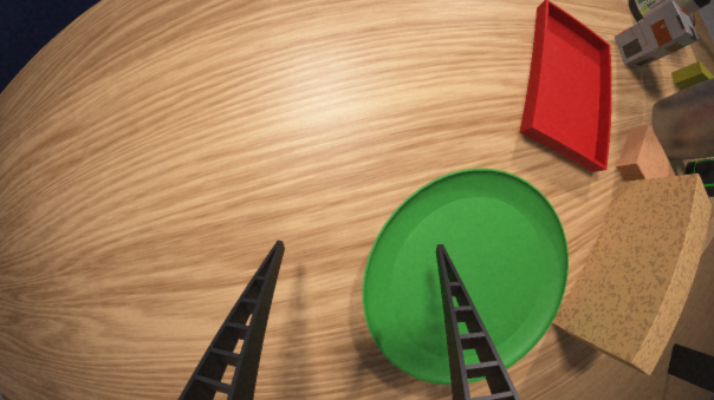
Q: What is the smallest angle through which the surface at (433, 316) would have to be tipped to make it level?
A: Approx. 0°
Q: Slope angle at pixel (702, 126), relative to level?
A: Approx. 89°
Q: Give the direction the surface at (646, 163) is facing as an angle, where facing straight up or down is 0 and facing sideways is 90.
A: Approx. 1°
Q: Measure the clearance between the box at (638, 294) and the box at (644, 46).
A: Approx. 145 mm
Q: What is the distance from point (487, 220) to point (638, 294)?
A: Approx. 129 mm
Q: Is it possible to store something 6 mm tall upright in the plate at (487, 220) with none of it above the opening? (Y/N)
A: Y
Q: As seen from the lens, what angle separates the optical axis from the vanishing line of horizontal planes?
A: Approx. 88°
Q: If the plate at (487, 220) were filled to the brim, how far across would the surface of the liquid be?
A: Approx. 155 mm
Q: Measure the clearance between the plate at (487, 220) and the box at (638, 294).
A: Approx. 13 mm
